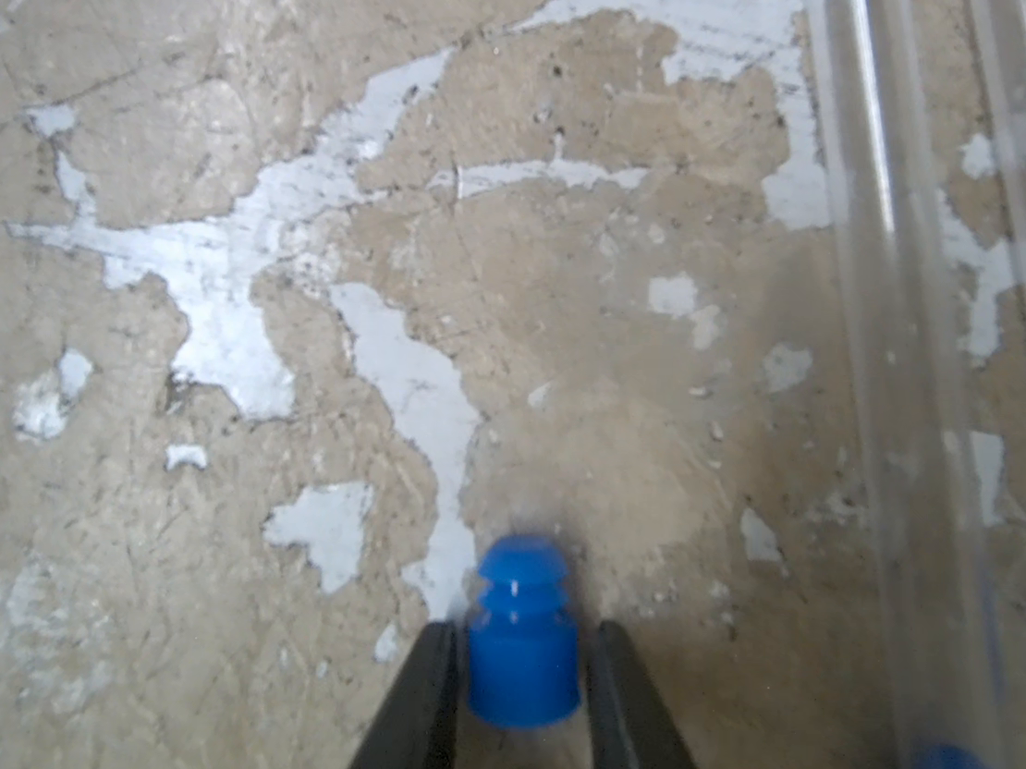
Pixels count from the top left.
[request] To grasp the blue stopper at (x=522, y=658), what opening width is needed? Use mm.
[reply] 16 mm.
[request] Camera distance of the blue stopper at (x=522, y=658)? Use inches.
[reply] 3.5 in.
